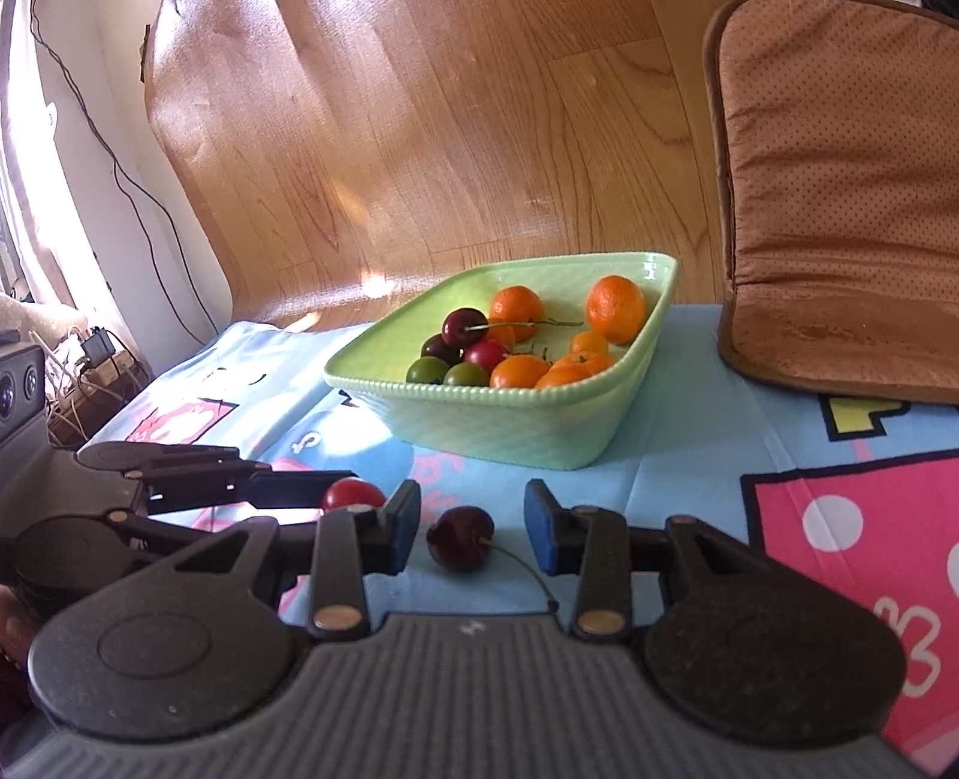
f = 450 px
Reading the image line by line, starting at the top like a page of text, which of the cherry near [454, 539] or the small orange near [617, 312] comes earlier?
the small orange
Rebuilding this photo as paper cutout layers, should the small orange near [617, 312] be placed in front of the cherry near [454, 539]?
no
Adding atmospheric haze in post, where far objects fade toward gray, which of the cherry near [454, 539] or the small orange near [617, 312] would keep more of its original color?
the cherry
